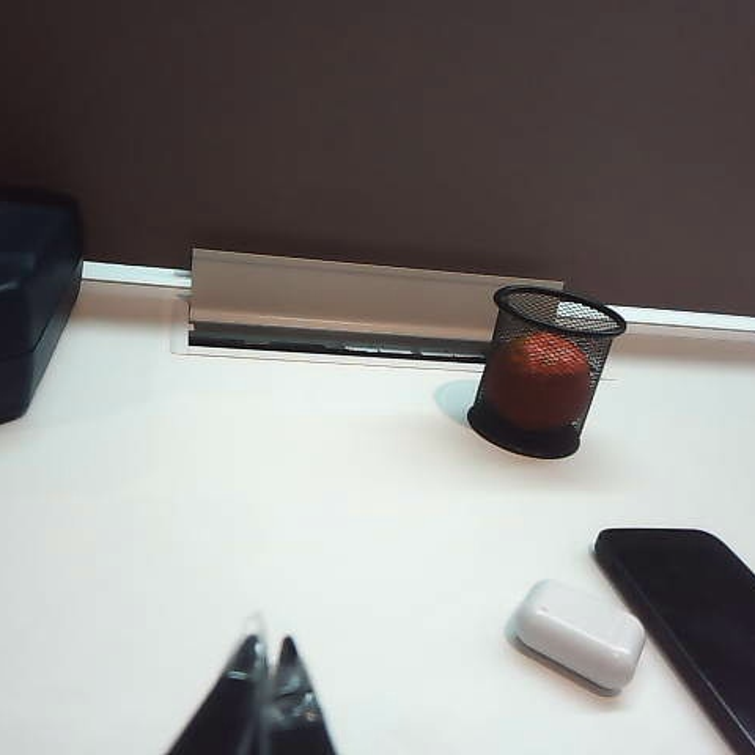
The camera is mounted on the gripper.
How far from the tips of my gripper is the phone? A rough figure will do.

33 cm

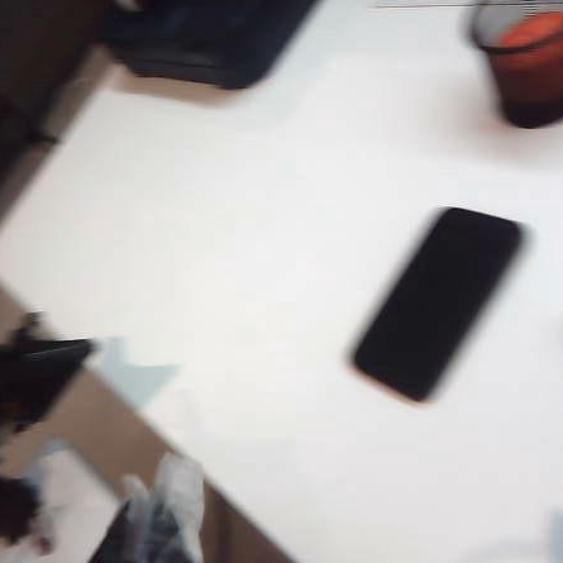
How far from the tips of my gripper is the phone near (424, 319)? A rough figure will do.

42 cm

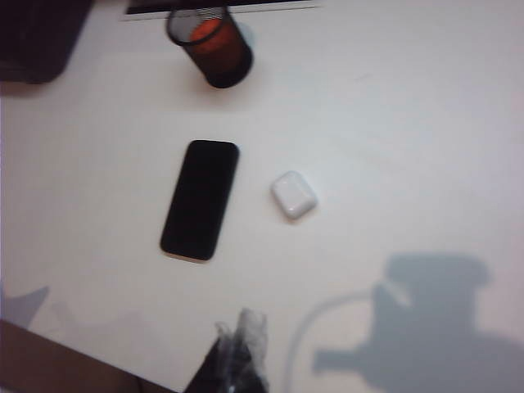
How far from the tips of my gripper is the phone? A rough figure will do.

40 cm

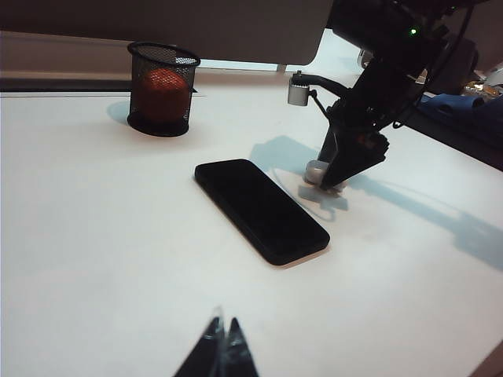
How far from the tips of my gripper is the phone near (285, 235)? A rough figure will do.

25 cm

